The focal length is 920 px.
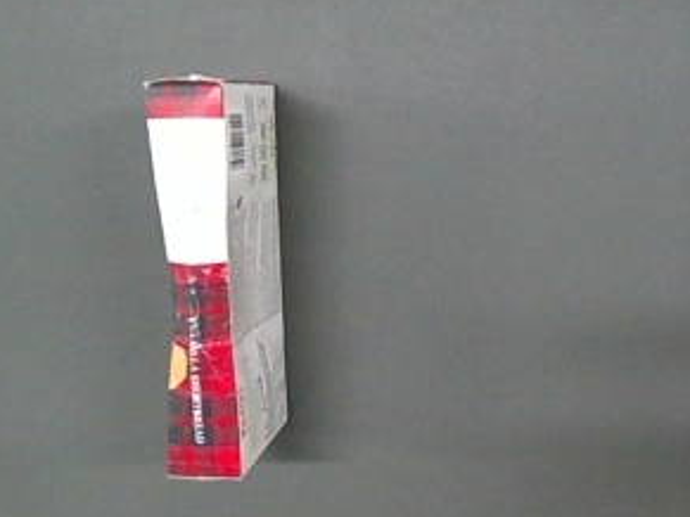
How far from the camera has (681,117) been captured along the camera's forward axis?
51.8 centimetres

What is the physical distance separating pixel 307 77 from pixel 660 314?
9.99 inches

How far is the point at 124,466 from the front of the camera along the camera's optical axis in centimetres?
61.0

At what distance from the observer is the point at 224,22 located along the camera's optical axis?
0.55 meters

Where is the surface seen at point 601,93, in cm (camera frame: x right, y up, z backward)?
(15.0, 9.7, -52.4)

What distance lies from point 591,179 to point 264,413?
233 millimetres

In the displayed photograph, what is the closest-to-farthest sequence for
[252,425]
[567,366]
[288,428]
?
1. [252,425]
2. [567,366]
3. [288,428]

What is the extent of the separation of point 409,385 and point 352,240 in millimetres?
96

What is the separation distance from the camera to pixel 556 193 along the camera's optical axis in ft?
1.76

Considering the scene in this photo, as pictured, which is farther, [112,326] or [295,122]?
[112,326]

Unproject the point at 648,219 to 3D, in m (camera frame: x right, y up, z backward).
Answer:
(0.181, 0.024, -0.530)

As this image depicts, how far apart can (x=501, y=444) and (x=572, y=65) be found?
0.774 ft

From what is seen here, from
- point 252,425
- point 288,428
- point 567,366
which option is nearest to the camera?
point 252,425

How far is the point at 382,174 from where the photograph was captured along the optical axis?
0.55 m

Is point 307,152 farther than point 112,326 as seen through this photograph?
No

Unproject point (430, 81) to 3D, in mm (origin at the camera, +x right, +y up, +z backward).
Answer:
(51, 103, -541)

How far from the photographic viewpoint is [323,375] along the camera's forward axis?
58.0 centimetres

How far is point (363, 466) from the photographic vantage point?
1.918 feet

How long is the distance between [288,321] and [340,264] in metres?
0.05

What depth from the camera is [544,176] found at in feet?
1.76

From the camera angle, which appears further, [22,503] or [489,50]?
[22,503]

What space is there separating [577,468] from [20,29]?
42.2 centimetres

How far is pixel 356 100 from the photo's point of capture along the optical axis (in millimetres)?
549
